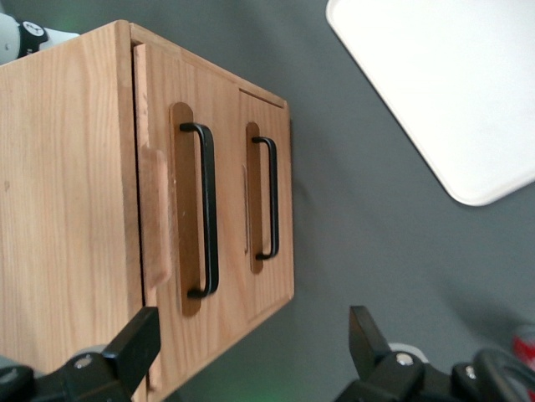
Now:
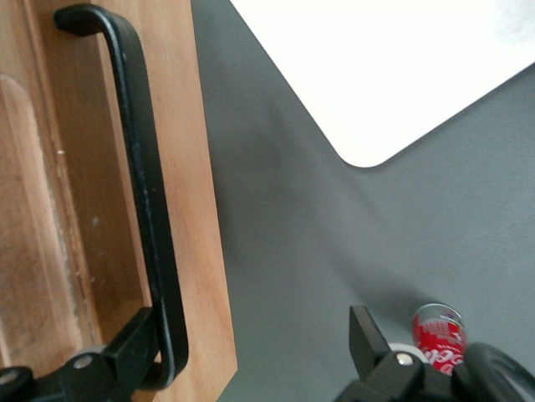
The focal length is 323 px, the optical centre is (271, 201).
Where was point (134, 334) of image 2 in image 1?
on the gripper
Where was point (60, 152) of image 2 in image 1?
moved
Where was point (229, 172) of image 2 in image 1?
[348, 201]
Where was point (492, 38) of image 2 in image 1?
out of view
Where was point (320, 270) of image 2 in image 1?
[423, 288]
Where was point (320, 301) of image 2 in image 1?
[420, 315]
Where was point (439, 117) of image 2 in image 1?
out of view
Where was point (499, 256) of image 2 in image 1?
out of view
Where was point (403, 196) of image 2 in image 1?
[505, 231]
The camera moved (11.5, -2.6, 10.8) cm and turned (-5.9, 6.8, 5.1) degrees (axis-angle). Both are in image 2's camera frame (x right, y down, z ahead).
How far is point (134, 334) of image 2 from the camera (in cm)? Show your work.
Match in image 1: it moves with the camera, so can't triangulate
Depth by eye ≈ 11.7 cm
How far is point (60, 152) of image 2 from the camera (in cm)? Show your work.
Match in image 1: it moved, so can't triangulate
Depth by eye ≈ 12.9 cm
